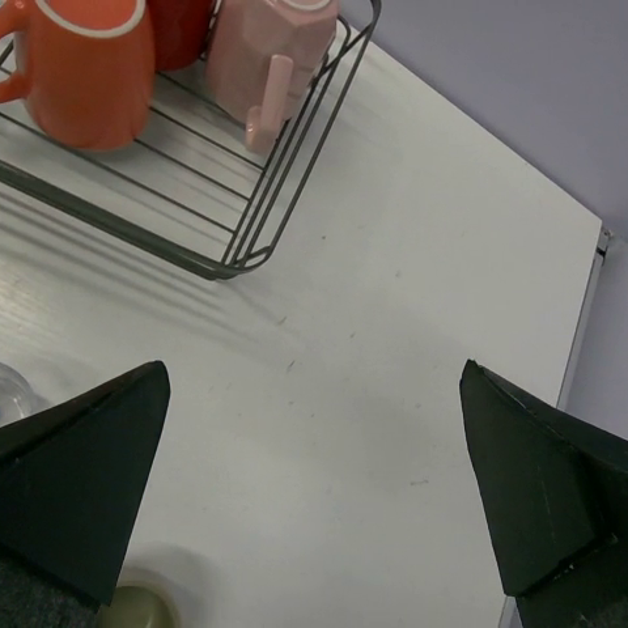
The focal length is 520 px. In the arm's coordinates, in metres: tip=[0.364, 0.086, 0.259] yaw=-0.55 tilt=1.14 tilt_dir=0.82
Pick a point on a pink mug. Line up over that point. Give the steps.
Pink mug: at (270, 45)
Going straight down, the gripper lands at: (194, 407)
Offset right in the image: about 0.018 m
Offset up in the image: about 0.223 m
Image right, in the arm's axes = (cos(yaw), sin(yaw)) = (cos(-0.55), sin(-0.55)) = (0.853, -0.523)
Image up, in the arm's axes = (-sin(yaw), cos(yaw)) = (0.523, 0.853)
Move = offset right * image right + offset up * image up = 0.018 * (0.853, -0.523) + 0.223 * (0.523, 0.853) = (0.132, 0.181) m
Target = tip + move = (0.364, 0.086) + (0.132, 0.181) = (0.496, 0.267) m
Distance to move = sqrt(0.132^2 + 0.181^2) = 0.224 m
Lined up before moving (within 0.02 m)? 0.224 >= 0.02, so no
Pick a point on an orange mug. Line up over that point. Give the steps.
Orange mug: at (83, 77)
Going straight down, the gripper lands at: (194, 407)
Offset right in the image: about -0.087 m
Offset up in the image: about 0.179 m
Image right, in the arm's axes = (cos(yaw), sin(yaw)) = (cos(-0.55), sin(-0.55)) = (0.853, -0.523)
Image up, in the arm's axes = (-sin(yaw), cos(yaw)) = (0.523, 0.853)
Move = offset right * image right + offset up * image up = -0.087 * (0.853, -0.523) + 0.179 * (0.523, 0.853) = (0.019, 0.198) m
Target = tip + move = (0.364, 0.086) + (0.019, 0.198) = (0.383, 0.284) m
Distance to move = sqrt(0.019^2 + 0.198^2) = 0.199 m
Lined up before moving (within 0.02 m)? 0.199 >= 0.02, so no
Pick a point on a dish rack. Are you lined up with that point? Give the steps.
Dish rack: at (182, 195)
Going straight down, the gripper lands at: (194, 407)
Offset right in the image: about -0.020 m
Offset up in the image: about 0.163 m
Image right, in the arm's axes = (cos(yaw), sin(yaw)) = (cos(-0.55), sin(-0.55)) = (0.853, -0.523)
Image up, in the arm's axes = (-sin(yaw), cos(yaw)) = (0.523, 0.853)
Move = offset right * image right + offset up * image up = -0.020 * (0.853, -0.523) + 0.163 * (0.523, 0.853) = (0.068, 0.149) m
Target = tip + move = (0.364, 0.086) + (0.068, 0.149) = (0.432, 0.235) m
Distance to move = sqrt(0.068^2 + 0.149^2) = 0.164 m
Lined up (within 0.02 m)? 0.164 >= 0.02, so no
